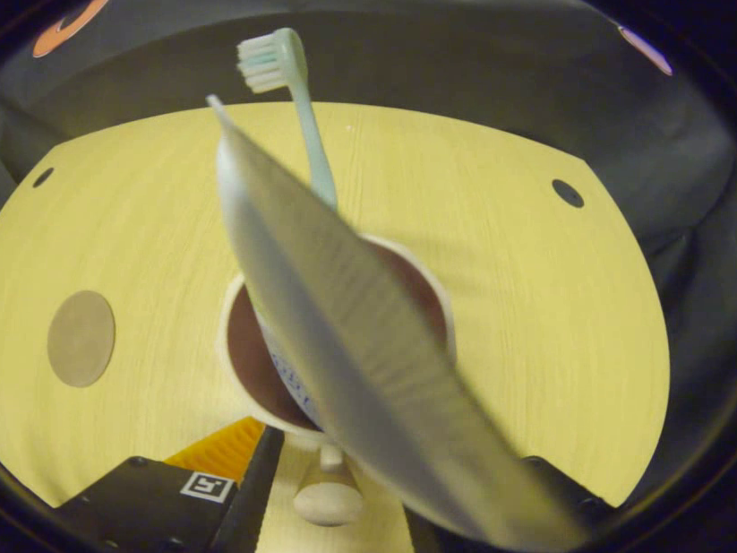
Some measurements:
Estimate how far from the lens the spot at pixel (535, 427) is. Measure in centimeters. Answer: 16.4 centimeters
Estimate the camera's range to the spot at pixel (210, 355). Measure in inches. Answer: 6.3 inches
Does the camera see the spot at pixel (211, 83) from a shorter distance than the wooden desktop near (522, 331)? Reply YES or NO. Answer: NO
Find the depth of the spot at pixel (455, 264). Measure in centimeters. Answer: 22.2 centimeters
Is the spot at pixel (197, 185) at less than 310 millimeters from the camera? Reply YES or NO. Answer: YES
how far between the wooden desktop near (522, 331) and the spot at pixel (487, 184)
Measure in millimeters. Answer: 181 millimeters
